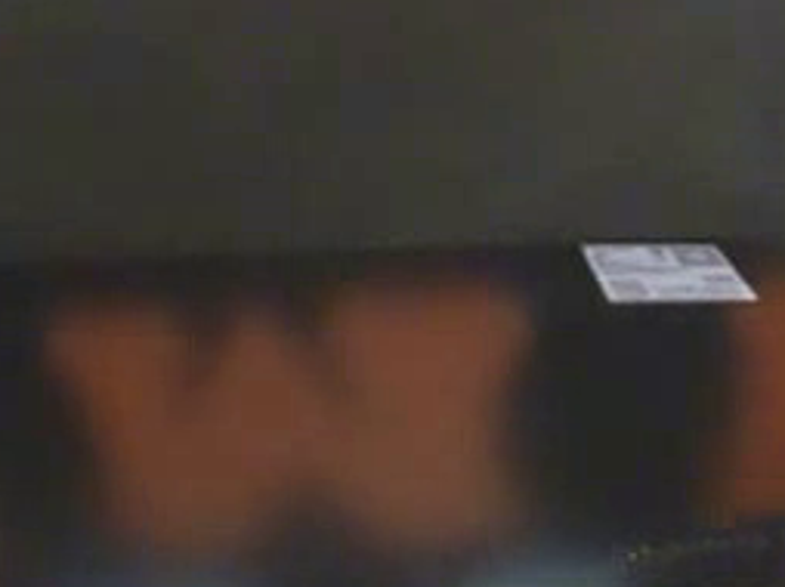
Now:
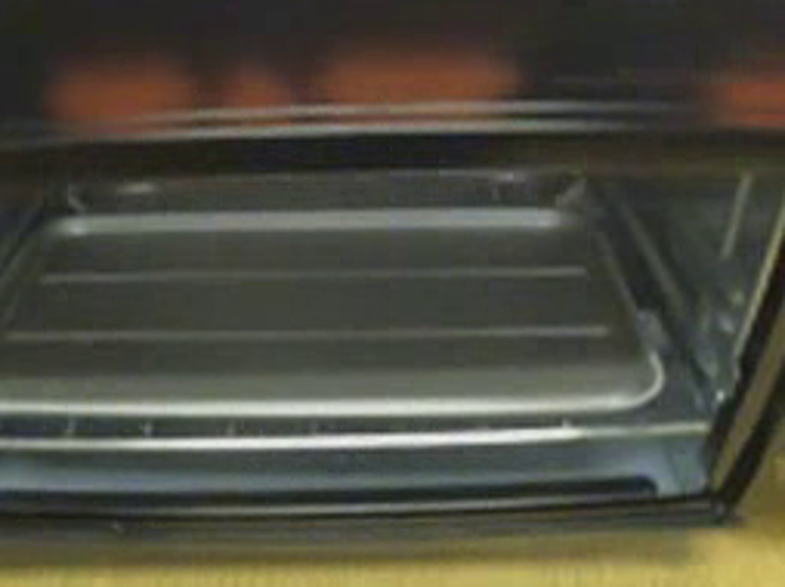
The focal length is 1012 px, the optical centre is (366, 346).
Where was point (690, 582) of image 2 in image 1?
out of view
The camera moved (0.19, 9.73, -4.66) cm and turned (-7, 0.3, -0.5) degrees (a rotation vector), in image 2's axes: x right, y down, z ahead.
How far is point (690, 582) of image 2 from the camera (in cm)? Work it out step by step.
In image 1: out of view, so can't triangulate
Depth by eye ≈ 33.6 cm
